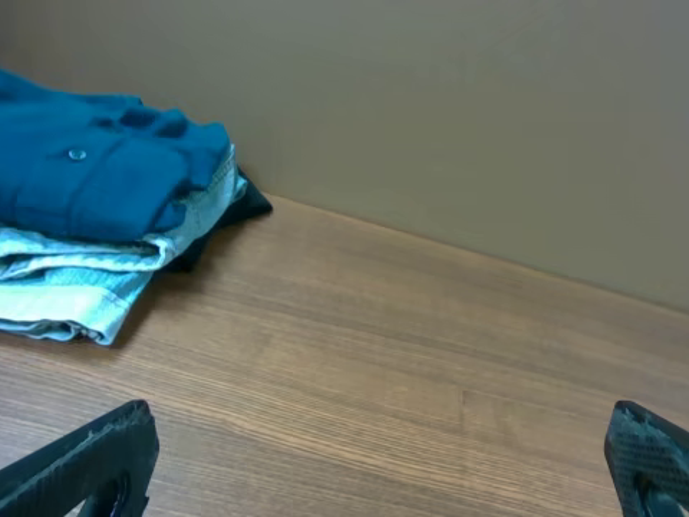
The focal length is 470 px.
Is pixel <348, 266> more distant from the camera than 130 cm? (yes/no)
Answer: No
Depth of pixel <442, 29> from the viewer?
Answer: Approx. 51.0 cm
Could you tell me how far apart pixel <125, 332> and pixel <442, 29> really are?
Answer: Approx. 43.9 cm
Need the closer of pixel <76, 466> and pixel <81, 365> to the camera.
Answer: Pixel <76, 466>
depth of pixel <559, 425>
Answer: Approx. 36.6 cm
